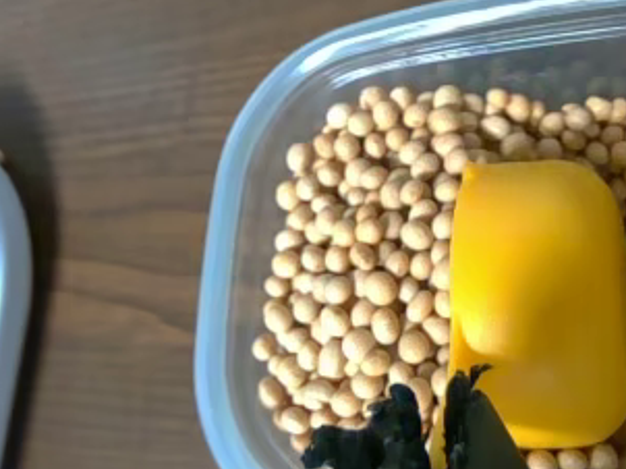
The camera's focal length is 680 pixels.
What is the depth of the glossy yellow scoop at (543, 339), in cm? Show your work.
True size ≈ 5.6 cm
Endpoints: (543, 162), (543, 447)
Size in the image = 447 - 162 = 285 px
Distance = focal length · true size / size in the image = 680 · 5.6 / 285 = 13.4 cm
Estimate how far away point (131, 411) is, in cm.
25.2
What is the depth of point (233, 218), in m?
0.163
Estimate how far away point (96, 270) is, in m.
0.275
